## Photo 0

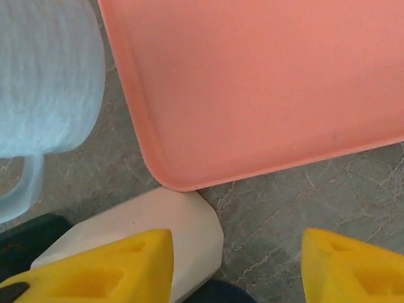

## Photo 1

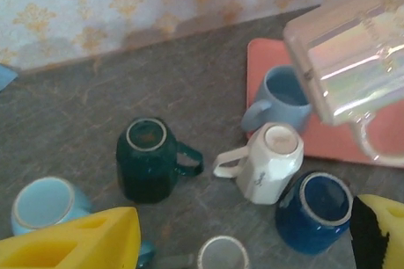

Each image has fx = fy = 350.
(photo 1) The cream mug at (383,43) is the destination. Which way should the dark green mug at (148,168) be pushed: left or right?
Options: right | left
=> right
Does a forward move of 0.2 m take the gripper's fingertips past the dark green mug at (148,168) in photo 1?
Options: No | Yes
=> No
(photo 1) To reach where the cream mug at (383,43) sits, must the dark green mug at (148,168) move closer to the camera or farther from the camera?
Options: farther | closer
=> closer
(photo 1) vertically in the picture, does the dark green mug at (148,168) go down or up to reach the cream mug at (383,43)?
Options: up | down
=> up
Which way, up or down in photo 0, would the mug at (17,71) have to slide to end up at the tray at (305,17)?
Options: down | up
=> up
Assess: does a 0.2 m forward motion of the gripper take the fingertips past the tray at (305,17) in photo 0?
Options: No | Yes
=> Yes
